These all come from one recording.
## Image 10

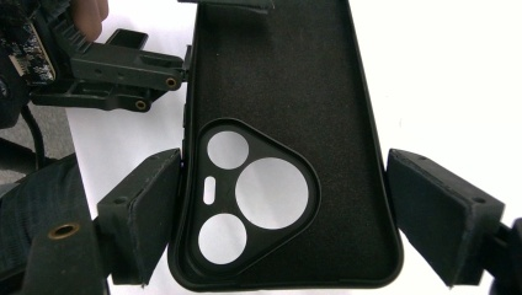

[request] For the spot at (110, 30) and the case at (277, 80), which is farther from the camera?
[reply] the spot at (110, 30)
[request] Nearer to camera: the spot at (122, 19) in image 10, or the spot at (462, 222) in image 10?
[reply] the spot at (462, 222) in image 10
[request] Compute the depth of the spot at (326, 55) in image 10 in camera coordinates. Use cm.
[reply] 13.9 cm
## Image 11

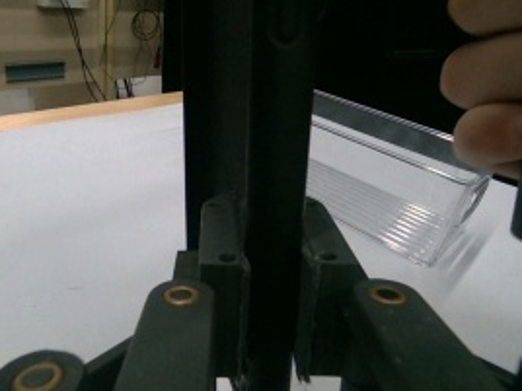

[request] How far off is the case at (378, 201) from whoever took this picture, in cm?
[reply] 34.9 cm
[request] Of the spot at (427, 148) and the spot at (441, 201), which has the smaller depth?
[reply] the spot at (441, 201)
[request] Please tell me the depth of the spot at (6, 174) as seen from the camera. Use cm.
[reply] 33.2 cm
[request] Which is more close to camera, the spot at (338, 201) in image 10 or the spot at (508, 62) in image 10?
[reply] the spot at (338, 201) in image 10
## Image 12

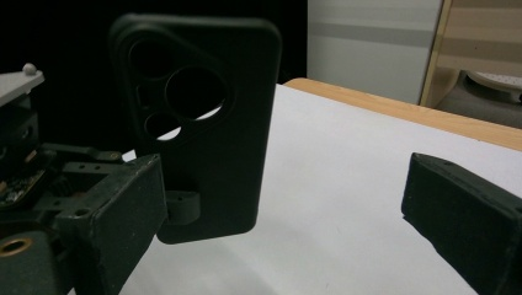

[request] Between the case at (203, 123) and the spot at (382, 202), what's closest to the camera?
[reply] the case at (203, 123)
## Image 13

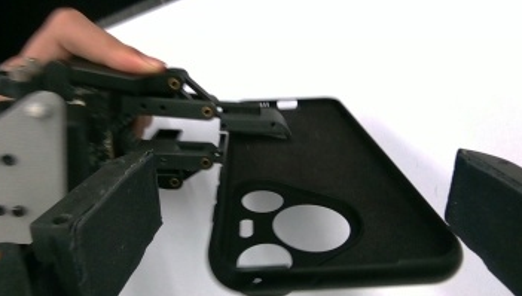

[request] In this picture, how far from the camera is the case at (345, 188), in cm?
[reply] 14.1 cm
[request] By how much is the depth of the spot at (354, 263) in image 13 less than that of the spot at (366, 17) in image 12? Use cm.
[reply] 128.8 cm
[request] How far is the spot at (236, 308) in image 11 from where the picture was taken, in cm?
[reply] 7.7 cm
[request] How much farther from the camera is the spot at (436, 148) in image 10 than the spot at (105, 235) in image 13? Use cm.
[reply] 13.4 cm
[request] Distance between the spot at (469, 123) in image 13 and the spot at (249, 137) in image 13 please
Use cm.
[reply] 19.5 cm
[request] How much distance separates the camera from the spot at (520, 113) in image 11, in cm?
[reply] 13.1 cm
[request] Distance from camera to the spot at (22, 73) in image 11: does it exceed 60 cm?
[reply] yes
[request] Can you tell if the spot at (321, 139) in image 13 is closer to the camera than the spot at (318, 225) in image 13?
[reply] yes
